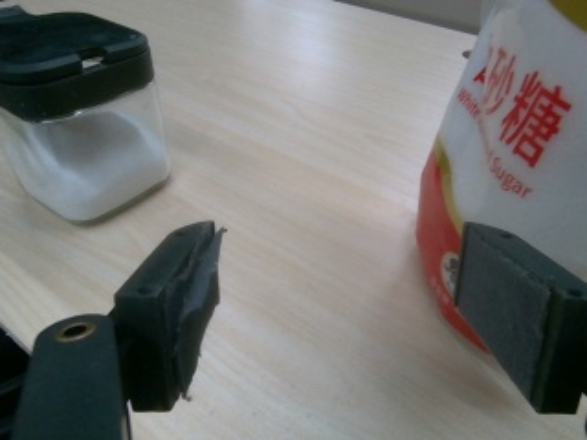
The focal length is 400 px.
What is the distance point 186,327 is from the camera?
76mm

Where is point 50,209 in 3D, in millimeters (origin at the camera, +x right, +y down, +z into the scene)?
(-136, -6, 224)

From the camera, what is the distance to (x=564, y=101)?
103mm

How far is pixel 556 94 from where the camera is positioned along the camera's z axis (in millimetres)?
105

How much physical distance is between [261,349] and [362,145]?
18.3cm

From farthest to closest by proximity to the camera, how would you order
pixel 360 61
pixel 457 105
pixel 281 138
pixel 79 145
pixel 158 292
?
pixel 360 61 → pixel 281 138 → pixel 79 145 → pixel 457 105 → pixel 158 292

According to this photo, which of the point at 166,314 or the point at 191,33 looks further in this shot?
the point at 191,33

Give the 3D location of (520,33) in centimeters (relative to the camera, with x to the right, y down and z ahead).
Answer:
(7.0, -5.7, 12.0)

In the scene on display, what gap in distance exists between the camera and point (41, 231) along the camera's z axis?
225 mm

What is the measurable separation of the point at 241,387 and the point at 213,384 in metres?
0.011

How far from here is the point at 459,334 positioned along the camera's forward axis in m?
0.186

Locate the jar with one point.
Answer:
(77, 129)

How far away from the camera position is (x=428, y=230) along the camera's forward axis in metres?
0.181

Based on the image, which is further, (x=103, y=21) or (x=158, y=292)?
(x=103, y=21)

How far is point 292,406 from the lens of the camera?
0.159m

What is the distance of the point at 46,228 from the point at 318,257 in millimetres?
154

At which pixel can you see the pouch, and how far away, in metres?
(573, 138), 0.103 metres

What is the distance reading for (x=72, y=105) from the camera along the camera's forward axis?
0.179 metres

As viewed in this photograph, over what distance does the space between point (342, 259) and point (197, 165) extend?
12.3 cm
